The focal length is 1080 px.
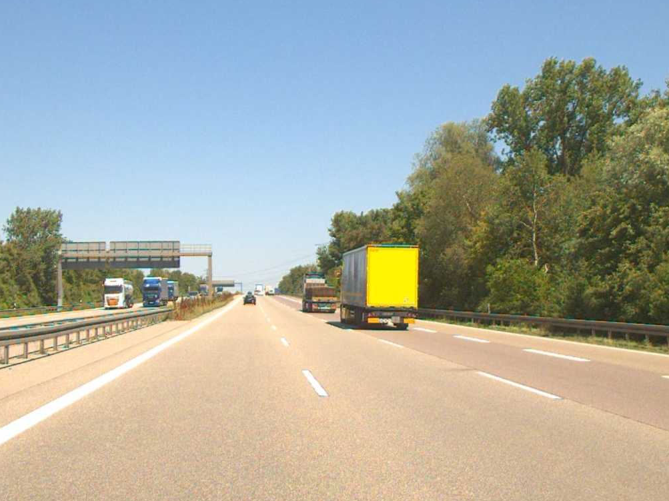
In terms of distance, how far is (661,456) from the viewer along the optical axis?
427 inches

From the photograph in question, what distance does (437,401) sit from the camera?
1634 cm

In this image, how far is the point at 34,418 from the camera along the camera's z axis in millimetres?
13536

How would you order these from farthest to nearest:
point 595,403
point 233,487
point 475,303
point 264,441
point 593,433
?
1. point 475,303
2. point 595,403
3. point 593,433
4. point 264,441
5. point 233,487

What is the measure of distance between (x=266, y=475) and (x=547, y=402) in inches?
318

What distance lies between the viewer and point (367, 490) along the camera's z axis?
8612 millimetres

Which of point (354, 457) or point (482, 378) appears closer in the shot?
point (354, 457)

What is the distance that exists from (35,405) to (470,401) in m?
6.43

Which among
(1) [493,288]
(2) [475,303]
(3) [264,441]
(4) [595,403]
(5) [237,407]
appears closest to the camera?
(3) [264,441]

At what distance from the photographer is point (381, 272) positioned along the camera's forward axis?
52.7m

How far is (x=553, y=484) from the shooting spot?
908 cm

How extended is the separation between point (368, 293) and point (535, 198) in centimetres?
2073

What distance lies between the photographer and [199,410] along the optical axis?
14.3 m

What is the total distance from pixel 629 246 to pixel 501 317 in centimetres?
1434

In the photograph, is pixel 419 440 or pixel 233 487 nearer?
pixel 233 487

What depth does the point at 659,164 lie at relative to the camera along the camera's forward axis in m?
45.2

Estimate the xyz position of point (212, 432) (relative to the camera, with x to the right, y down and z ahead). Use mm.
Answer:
(-1373, 1960, 12036)

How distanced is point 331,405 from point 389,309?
39.7 metres

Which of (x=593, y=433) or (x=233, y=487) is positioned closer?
(x=233, y=487)

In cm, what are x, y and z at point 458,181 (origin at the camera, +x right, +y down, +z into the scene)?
(916, -486, 8024)

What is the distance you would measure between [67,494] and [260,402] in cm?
753

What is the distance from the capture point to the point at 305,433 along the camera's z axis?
39.7 feet

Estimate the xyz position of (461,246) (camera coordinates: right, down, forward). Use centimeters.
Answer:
(920, -29, 7880)
